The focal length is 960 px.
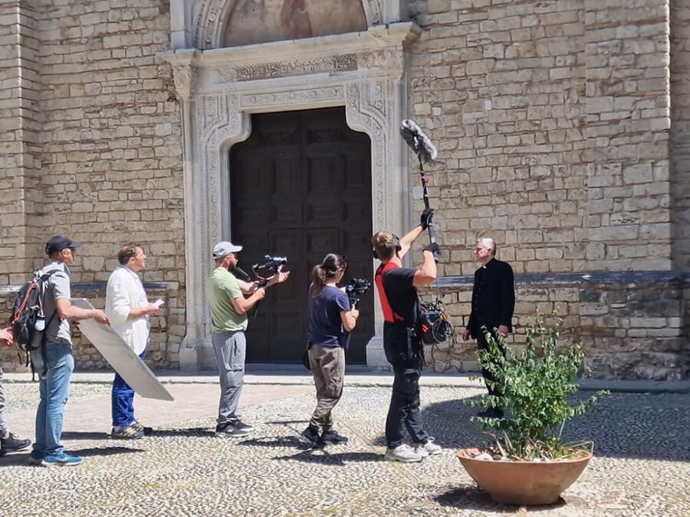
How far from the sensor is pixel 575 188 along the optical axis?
10802 millimetres

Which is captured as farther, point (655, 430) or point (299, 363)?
point (299, 363)

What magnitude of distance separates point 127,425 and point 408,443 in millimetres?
2323

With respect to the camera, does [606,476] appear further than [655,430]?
No

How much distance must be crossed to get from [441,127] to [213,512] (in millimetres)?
7074

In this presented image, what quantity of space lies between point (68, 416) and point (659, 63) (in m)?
7.06

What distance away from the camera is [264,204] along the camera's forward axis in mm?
12565

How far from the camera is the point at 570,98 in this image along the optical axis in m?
10.8

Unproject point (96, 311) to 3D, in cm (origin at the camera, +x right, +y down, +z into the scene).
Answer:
(-173, 37, 666)

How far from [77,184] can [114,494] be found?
8.06 meters

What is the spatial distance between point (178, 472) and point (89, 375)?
608 cm

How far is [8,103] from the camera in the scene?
13.0 metres

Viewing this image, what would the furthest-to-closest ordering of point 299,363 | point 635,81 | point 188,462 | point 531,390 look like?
point 299,363
point 635,81
point 188,462
point 531,390

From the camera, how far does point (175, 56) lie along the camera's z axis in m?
12.3

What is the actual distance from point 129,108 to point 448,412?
6.73 metres

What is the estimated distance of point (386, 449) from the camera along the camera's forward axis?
259 inches

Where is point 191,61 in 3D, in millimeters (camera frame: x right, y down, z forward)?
(-1980, -2537, 12350)

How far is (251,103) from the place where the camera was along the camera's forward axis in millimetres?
12362

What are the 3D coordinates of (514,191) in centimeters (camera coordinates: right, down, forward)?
(195, -77, 1107)

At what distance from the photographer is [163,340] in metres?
12.6

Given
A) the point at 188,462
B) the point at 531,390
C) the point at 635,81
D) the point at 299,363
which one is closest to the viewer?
the point at 531,390

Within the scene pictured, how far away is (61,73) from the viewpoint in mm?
13169

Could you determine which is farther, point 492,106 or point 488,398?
point 492,106
